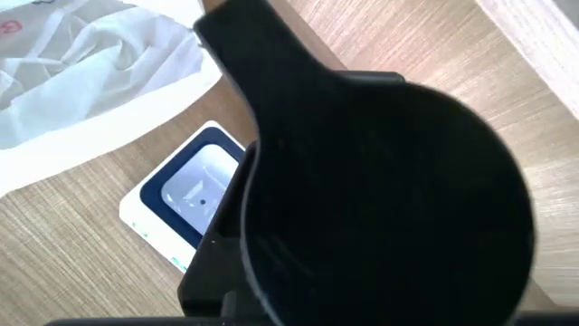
Need to know the nearer one: the spot at (97, 40) or the spot at (24, 91).
(a) the spot at (24, 91) (b) the spot at (97, 40)
a
in the picture how much farther away the spot at (147, 52) is than the spot at (22, 94)
(a) 16.2 cm (b) 5.7 cm (c) 8.0 cm (d) 11.4 cm
b
In this image, is the spot at (110, 61) over 19 cm away from the camera?
(a) No (b) Yes
b
How far does the spot at (24, 91) sit from the spot at (110, 61)?
(a) 14.8 cm (b) 8.2 cm
b
